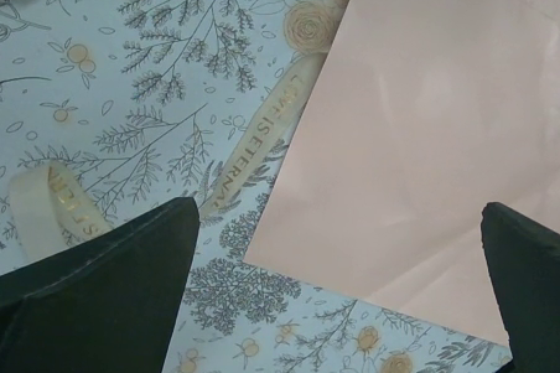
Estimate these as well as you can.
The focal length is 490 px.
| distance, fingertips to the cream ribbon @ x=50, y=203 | 9 inches |
